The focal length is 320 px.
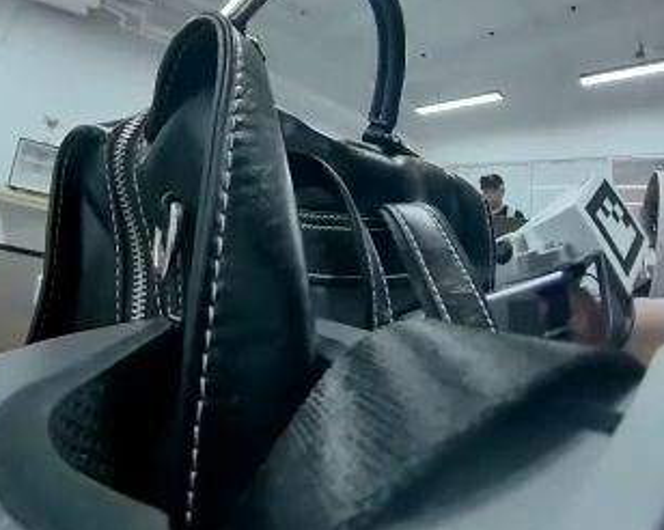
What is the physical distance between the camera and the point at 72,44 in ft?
7.22

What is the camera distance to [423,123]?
18.929 ft

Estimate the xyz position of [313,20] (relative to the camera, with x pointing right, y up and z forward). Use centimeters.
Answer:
(-4.0, 300.3, 338.8)

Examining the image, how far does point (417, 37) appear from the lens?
144.15 inches

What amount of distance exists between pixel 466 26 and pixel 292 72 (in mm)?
2348

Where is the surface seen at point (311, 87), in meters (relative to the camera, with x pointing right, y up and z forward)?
(-0.176, 2.508, 4.262)

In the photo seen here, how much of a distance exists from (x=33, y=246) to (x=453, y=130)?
6416 millimetres

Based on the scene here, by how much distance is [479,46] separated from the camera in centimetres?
369.5

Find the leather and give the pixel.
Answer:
[251, 257]

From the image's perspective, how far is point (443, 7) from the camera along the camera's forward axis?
9.966 feet

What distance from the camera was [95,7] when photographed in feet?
6.39

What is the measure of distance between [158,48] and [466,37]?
3.92m

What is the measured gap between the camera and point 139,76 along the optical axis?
285.2 cm

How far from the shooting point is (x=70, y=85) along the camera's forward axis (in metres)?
2.35
